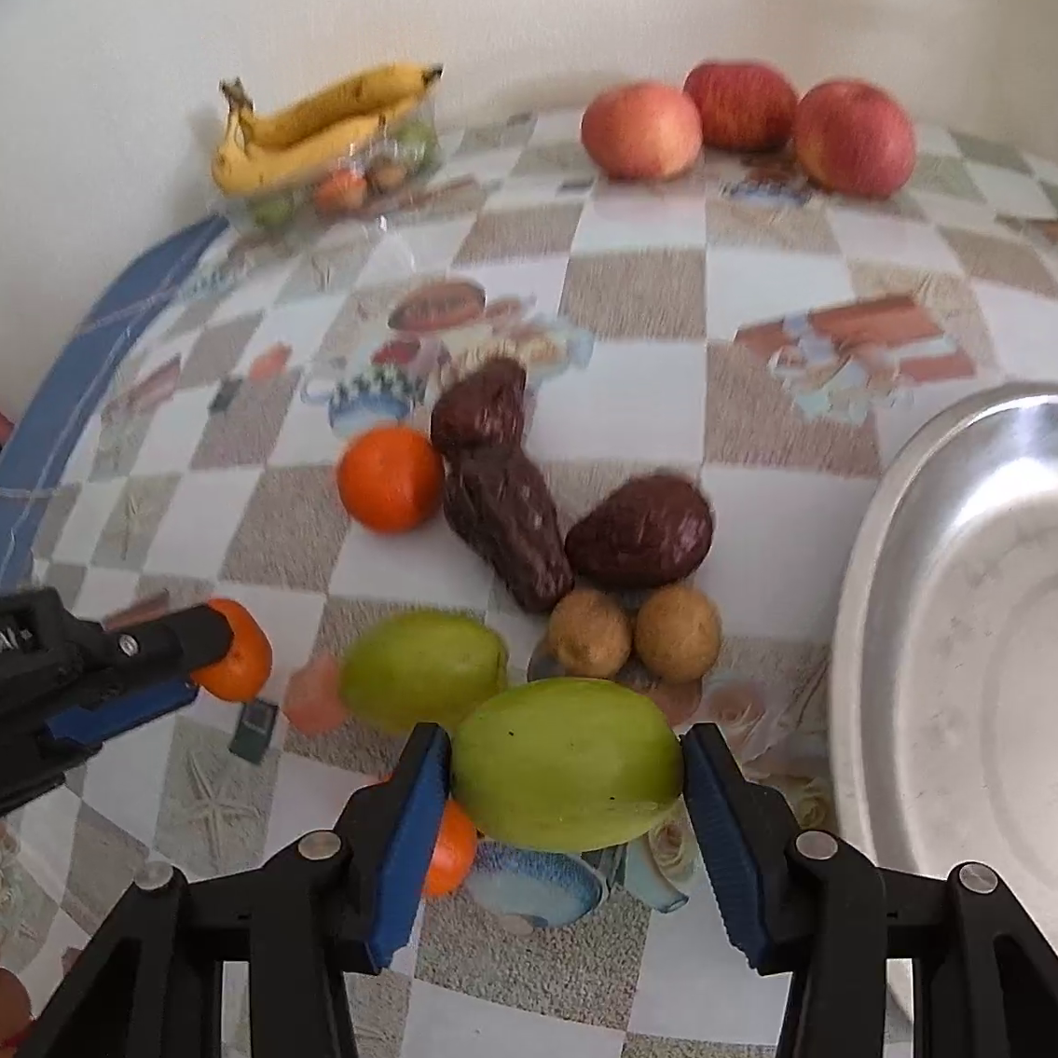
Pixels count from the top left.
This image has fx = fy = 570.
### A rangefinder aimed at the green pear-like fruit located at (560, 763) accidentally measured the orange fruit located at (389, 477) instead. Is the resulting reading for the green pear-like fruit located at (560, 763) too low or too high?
too high

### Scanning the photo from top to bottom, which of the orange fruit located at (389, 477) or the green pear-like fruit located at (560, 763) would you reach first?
the orange fruit

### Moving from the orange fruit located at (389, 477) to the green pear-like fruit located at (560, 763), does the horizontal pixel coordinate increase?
yes

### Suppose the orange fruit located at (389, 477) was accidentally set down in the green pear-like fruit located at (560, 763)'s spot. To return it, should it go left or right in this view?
left

